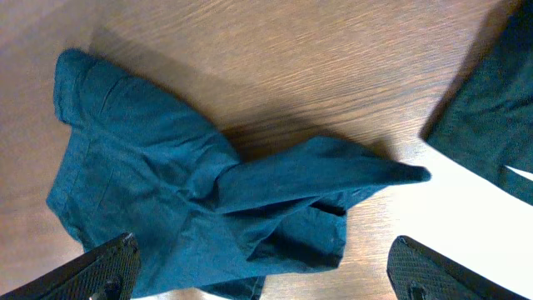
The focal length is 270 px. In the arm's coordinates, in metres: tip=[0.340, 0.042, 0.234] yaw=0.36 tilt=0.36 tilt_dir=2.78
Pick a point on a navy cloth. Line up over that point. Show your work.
Navy cloth: pixel (234, 221)
Spot straight below the gripper: (316, 148)
Gap right in the image ≈ -0.080 m
Gap up in the image ≈ -0.077 m
Image right, in the arm's axes = (cos(yaw), sin(yaw)) = (cos(0.36), sin(0.36)) = (0.936, 0.352)
Image up, in the arm's axes = (-sin(yaw), cos(yaw)) = (-0.352, 0.936)
Move = gap right * image right + gap up * image up = -0.080 * (0.936, 0.352) + (-0.077) * (-0.352, 0.936) = (-0.048, -0.100) m
Target = tip + move = (0.340, 0.042) + (-0.048, -0.100) = (0.292, -0.058) m
Length of the move = sqrt((-0.048)^2 + (-0.100)^2) = 0.111 m
Lined up before moving (within 0.02 m)? 0.111 >= 0.02, so no
